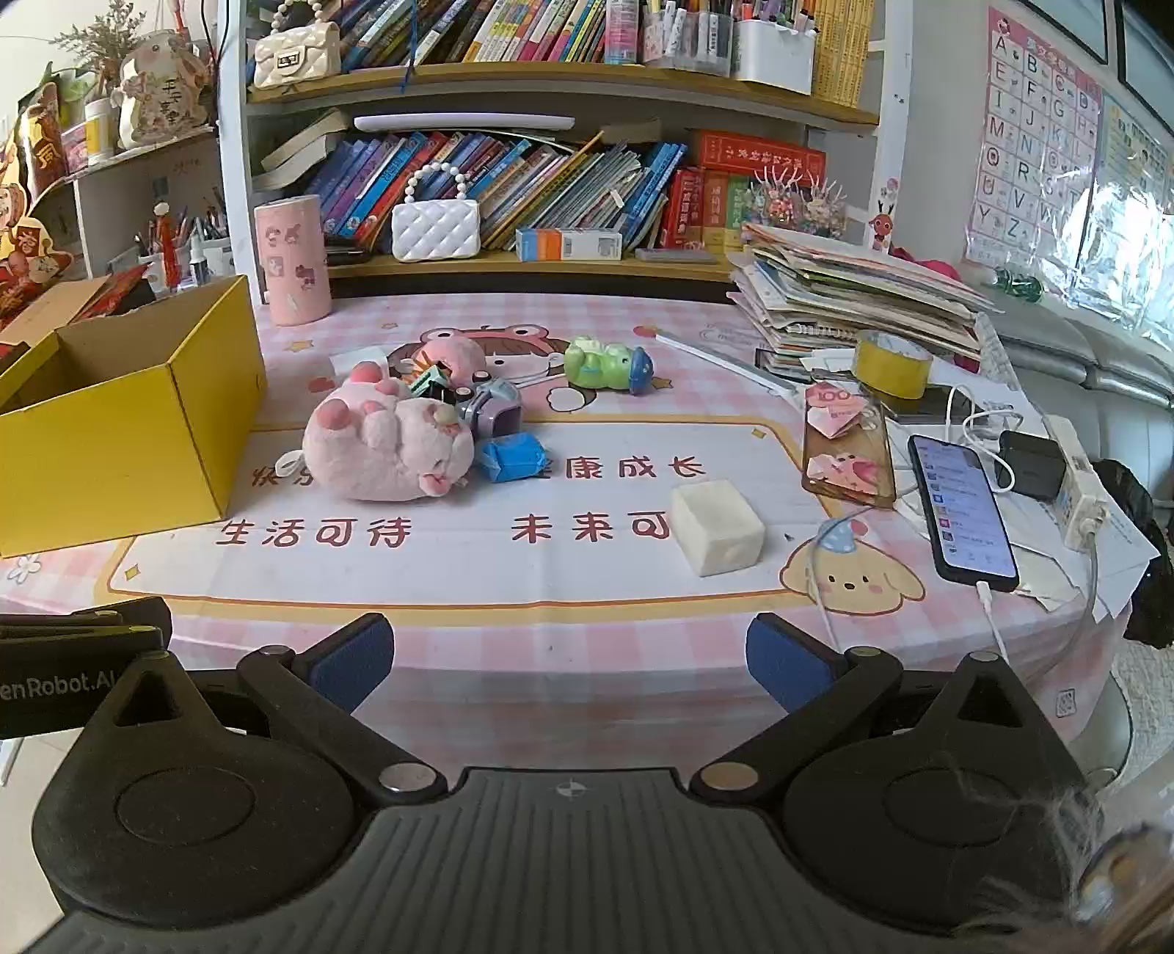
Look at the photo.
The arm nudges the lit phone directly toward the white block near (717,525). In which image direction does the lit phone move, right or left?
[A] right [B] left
B

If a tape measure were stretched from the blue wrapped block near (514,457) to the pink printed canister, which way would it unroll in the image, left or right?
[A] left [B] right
A

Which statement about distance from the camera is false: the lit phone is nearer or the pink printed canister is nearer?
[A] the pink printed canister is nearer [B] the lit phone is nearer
A

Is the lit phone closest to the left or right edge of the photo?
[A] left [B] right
B

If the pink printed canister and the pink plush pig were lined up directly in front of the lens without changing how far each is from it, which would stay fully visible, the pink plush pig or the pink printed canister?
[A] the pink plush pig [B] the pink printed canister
A

